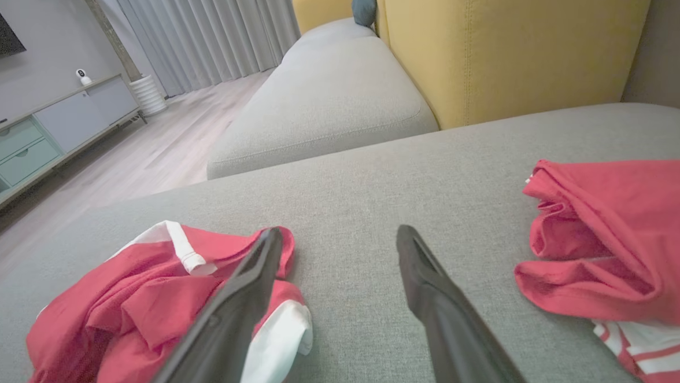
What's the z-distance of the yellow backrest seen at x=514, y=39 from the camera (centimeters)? 46.0
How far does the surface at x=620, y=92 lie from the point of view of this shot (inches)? 20.0
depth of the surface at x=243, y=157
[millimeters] 657
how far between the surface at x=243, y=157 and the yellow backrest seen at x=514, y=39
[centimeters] 55.8
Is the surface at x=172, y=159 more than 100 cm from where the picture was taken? Yes.
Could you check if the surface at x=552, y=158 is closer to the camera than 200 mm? No.
